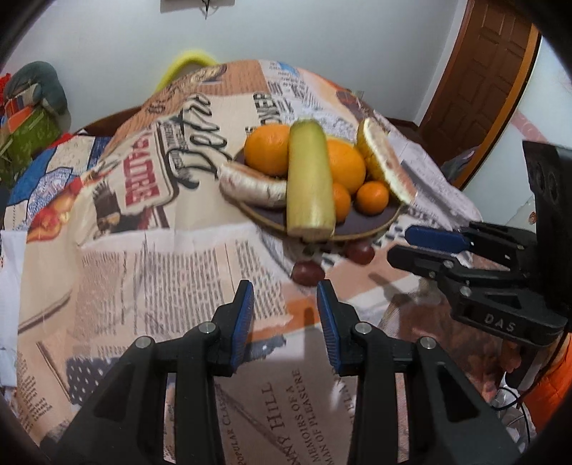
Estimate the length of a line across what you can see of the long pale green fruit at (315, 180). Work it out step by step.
True size ≈ 3.3 cm
Edges: (287, 181), (332, 180)
Apparent size = √((332 - 287)² + (181 - 180)²) = 45 px
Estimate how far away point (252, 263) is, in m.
0.172
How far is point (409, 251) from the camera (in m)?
0.134
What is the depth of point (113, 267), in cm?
13.7
